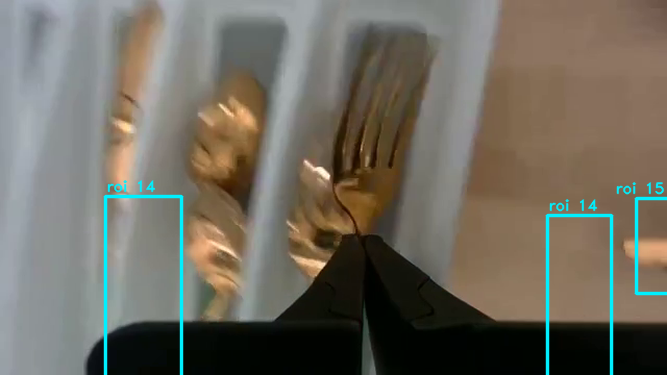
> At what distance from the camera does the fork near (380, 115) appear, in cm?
12.0
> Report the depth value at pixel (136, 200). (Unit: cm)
14.9
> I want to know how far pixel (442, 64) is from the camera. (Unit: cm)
11.8
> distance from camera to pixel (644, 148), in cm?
11.1
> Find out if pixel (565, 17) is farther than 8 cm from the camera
yes
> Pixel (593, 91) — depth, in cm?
11.3
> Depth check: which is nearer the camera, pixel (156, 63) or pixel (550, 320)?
pixel (550, 320)
